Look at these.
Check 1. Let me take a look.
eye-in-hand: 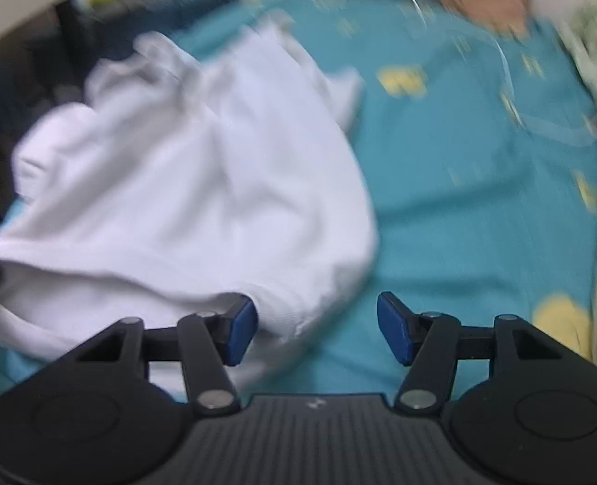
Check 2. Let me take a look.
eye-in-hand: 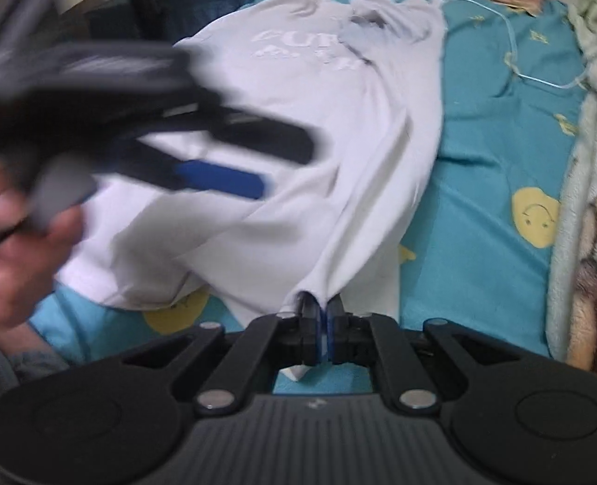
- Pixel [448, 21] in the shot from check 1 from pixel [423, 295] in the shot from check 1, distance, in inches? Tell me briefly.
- It comes to 26.2 inches.
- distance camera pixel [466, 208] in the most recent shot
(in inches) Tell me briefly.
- Maybe 11.3 inches.
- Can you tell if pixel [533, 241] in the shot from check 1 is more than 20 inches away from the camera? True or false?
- False
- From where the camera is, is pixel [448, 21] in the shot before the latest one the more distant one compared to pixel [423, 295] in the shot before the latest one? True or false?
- True
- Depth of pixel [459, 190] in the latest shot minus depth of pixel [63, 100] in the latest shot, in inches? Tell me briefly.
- My estimate is 7.9 inches.
